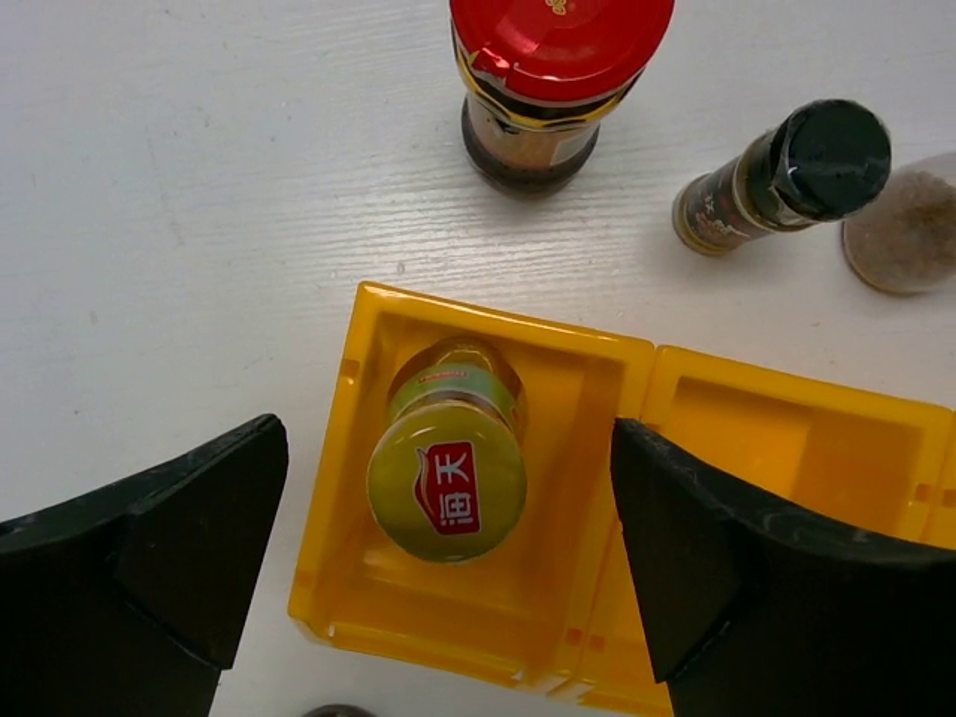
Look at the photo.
**So which is further, the slim yellow-capped sauce bottle or the spice jar seen at <817, 168>? Tell me briefly.**
I'd go with the spice jar.

**Let me know whether the spice jar seen at <817, 168> exceeds 0.7 inches in width. True or false?**
true

